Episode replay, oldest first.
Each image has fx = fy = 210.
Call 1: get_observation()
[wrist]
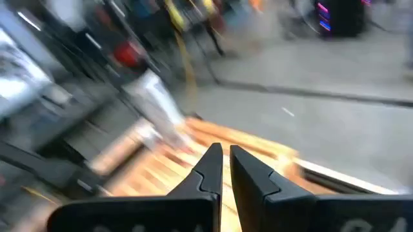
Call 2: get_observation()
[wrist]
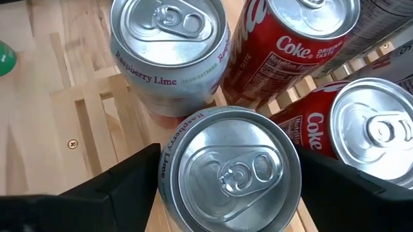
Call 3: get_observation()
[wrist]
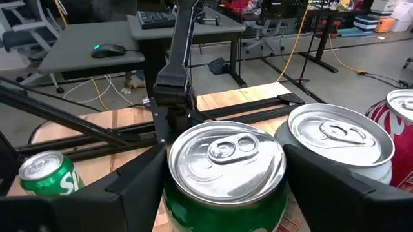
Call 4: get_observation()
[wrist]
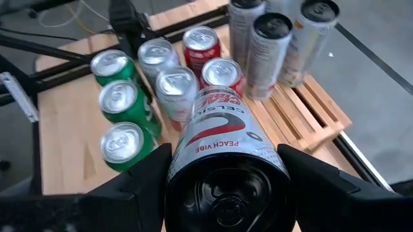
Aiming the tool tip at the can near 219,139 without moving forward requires 0.3 inches to the left and 0.6 inches up.
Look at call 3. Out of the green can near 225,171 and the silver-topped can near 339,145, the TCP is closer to the green can.
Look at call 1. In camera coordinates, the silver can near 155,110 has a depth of 14.2 inches.
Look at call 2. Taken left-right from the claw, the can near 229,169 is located 0.1 inches to the left.
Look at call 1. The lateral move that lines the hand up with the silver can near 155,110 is 4.2 inches to the left.
